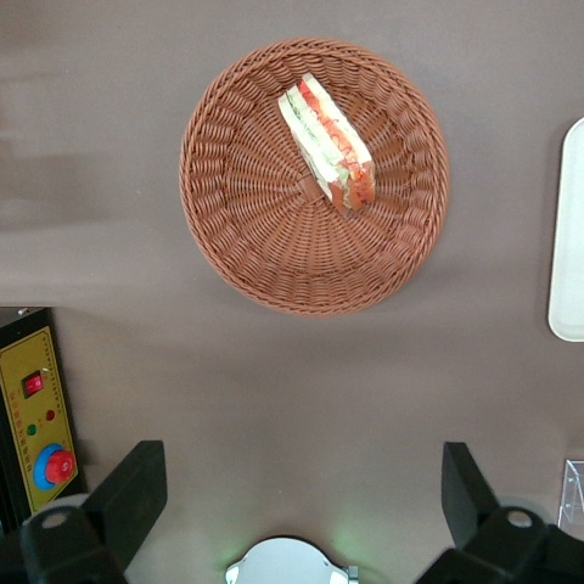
### Which side would I find the basket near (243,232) on relative to my fingers, left or right?
Left

### Looking at this frame, how far are the fingertips from the sandwich (cm)?
Approximately 34.1 cm

### In the gripper frame, what's the up/down move from the current aim to the basket (cm)?
6.2 cm up

